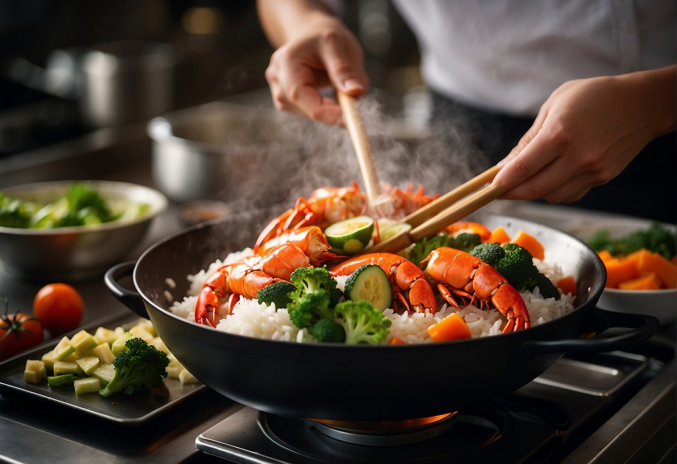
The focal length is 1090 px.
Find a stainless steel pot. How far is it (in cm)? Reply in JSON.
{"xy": [223, 153], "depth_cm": 130.6}
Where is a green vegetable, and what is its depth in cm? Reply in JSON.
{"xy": [515, 267], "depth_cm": 91.1}
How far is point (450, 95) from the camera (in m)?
1.427
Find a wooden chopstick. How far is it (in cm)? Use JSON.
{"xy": [440, 220], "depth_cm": 94.8}
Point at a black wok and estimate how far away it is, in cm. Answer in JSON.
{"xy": [365, 366], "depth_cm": 77.5}
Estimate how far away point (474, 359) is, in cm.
78.7
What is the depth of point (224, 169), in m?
1.316
